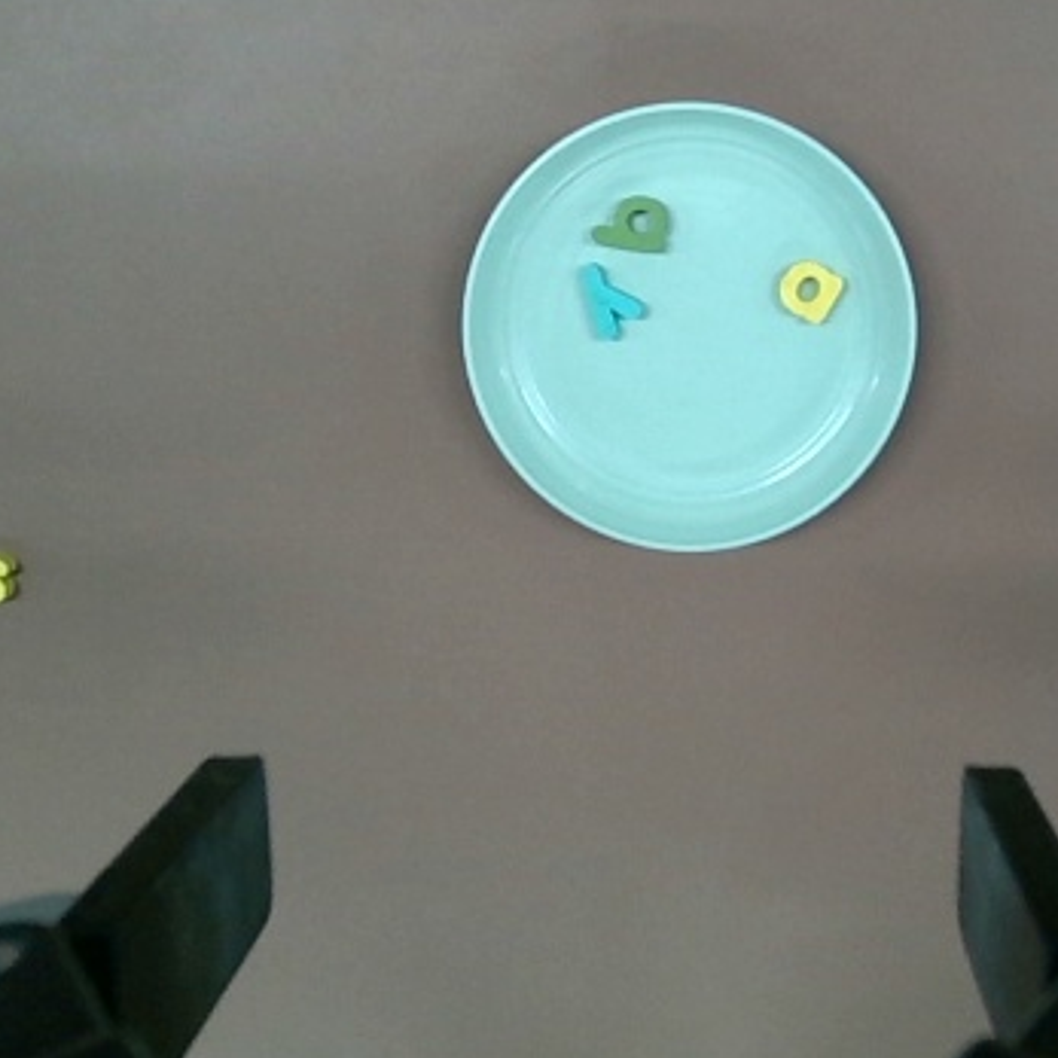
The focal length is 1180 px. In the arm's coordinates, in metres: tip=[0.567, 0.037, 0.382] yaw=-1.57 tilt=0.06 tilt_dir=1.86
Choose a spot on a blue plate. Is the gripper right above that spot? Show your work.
Blue plate: pixel (711, 425)
Going straight down, the gripper lands at: (718, 382)
Offset right in the image ≈ -0.003 m
Offset up in the image ≈ -0.021 m
Image right, in the arm's axes = (cos(yaw), sin(yaw)) = (cos(-1.57), sin(-1.57)) = (0.001, -1.000)
Image up, in the arm's axes = (-sin(yaw), cos(yaw)) = (1.000, 0.001)
Move = offset right * image right + offset up * image up = -0.003 * (0.001, -1.000) + (-0.021) * (1.000, 0.001) = (-0.021, 0.003) m
New position = tip + move = (0.567, 0.037) + (-0.021, 0.003) = (0.546, 0.040) m
Length of the move = sqrt((-0.021)^2 + 0.003^2) = 0.021 m
Lined up (within 0.02 m)? 0.021 >= 0.02, so no
